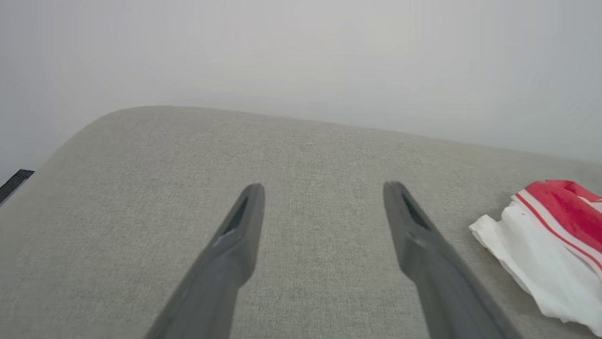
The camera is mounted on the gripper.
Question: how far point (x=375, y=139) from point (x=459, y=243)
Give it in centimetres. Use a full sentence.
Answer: In the real scene, point (x=375, y=139) and point (x=459, y=243) are separated by 15.9 centimeters, point to point.

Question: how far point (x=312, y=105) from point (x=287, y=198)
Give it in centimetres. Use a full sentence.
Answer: In the real scene, point (x=312, y=105) and point (x=287, y=198) are separated by 28.3 centimeters, point to point.

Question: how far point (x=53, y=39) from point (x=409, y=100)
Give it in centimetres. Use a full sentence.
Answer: In the real scene, point (x=53, y=39) and point (x=409, y=100) are separated by 59.0 centimeters, point to point.

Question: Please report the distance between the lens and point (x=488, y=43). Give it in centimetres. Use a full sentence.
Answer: In this image, the depth of point (x=488, y=43) is roughly 45.1 centimeters.

